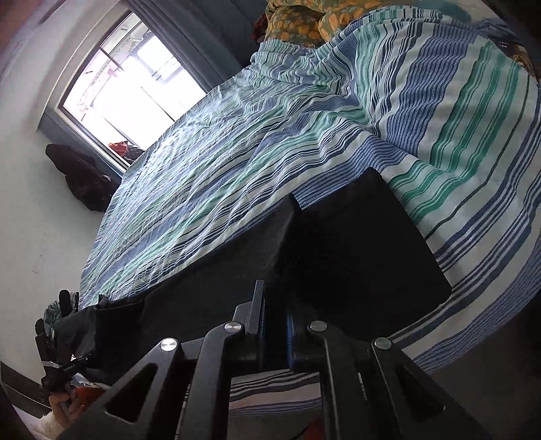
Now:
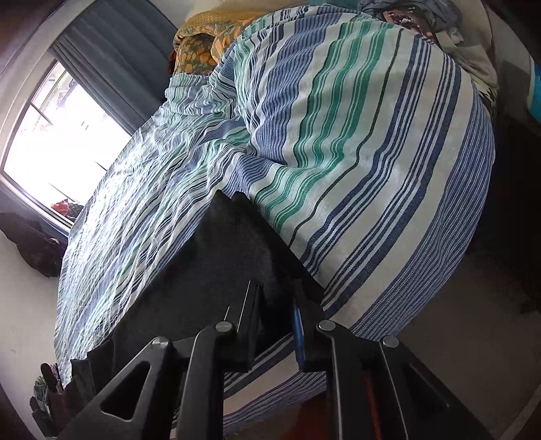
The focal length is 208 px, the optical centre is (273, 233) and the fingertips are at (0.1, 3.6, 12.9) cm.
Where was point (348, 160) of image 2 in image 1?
[479, 176]
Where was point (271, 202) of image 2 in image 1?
[409, 192]
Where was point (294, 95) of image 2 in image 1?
[439, 97]
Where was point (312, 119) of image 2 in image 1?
[454, 126]
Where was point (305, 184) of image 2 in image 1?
[447, 186]
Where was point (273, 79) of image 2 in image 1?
[416, 73]
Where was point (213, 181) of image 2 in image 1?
[331, 151]
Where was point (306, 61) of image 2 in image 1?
[451, 69]
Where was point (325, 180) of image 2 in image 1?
[465, 189]
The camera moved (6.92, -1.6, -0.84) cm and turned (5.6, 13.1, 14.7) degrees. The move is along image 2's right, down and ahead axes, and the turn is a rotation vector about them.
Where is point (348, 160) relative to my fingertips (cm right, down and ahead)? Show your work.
In image 1: (479, 176)
Lens distortion: too large to triangulate
Depth by eye ≈ 14.9 cm
Right of the camera ≈ 5.8 cm
Down from the camera ≈ -5.7 cm
Offset = (right, down, depth) - fingertips = (5.8, -5.7, 14.9) - (0.1, 3.6, 12.9) = (5.7, -9.3, 2.0) cm
Would closing now pinch that exact spot? no
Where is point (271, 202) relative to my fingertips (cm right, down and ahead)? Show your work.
In image 1: (409, 192)
Lens distortion: too large to triangulate
Depth by eye ≈ 17.7 cm
Right of the camera = (x - centre x) · depth / focal length = (271 - 273) · 17.7 / 208 = -0.2 cm
Down from the camera = (y - centre y) · depth / focal length = (202 - 233) · 17.7 / 208 = -2.6 cm
Offset = (right, down, depth) - fingertips = (-0.2, -2.6, 17.7) - (0.1, 3.6, 12.9) = (-0.3, -6.2, 4.8) cm
Would closing now pinch that exact spot? no
